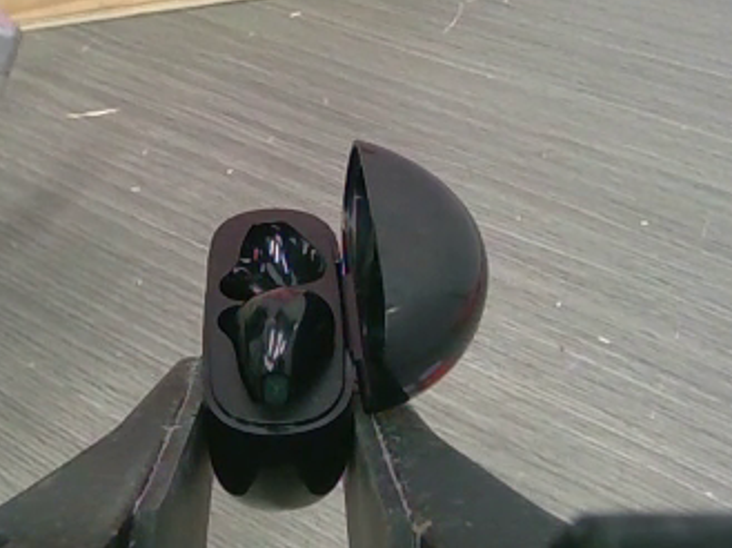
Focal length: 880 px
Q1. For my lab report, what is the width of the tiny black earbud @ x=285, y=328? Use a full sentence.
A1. The real width of the tiny black earbud @ x=285, y=328 is roughly 0.014 m.

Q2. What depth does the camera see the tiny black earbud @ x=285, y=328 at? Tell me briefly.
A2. The depth at the tiny black earbud @ x=285, y=328 is 0.115 m.

